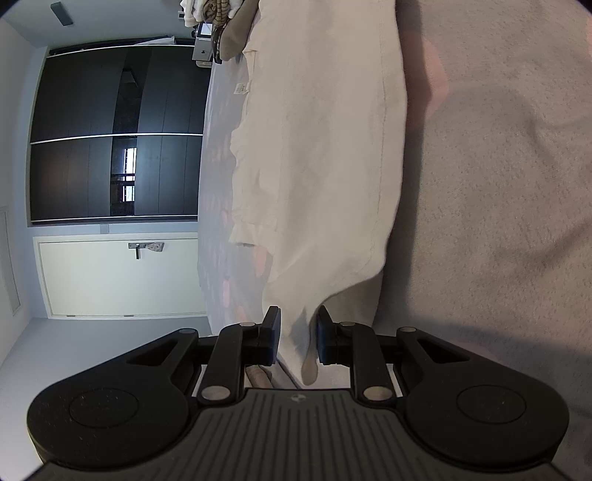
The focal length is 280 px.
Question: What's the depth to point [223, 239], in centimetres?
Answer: I'd say 64.0 centimetres.

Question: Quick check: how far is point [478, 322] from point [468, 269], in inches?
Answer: Around 0.9 inches, point to point.

